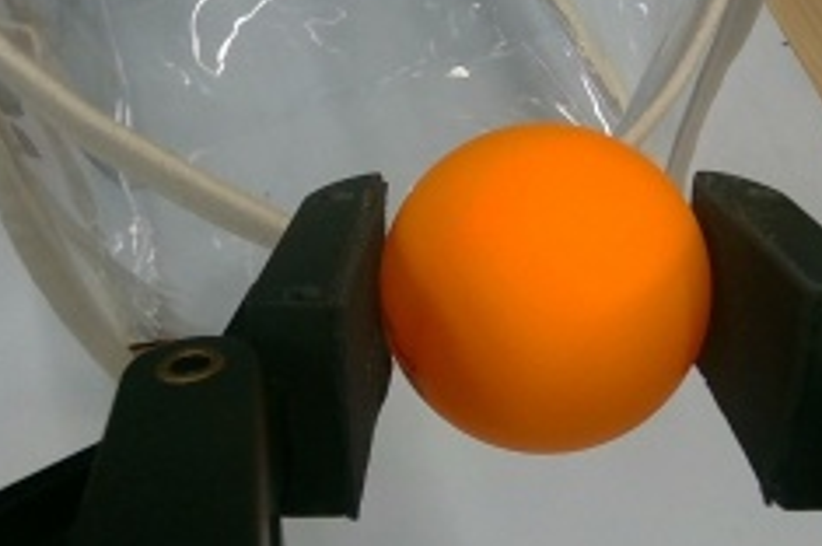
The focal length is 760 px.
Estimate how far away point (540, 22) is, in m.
0.37
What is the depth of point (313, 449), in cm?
8.1
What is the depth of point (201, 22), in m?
0.37
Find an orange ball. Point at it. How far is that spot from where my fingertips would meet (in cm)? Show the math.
Where the fingertips would meet: pixel (545, 296), depth ≈ 11.2 cm
Orange ball: pixel (547, 288), depth ≈ 9.0 cm
Forward = object depth − fingertip depth = 9.0 − 11.2 = -2.2 cm
Right of the fingertips ≈ -0.1 cm
Down from the fingertips ≈ -0.2 cm
Straight-line distance = √(forward² + right² + down²) = √((-2.2)² + (-0.1)² + (-0.2)²) = 2.2 cm
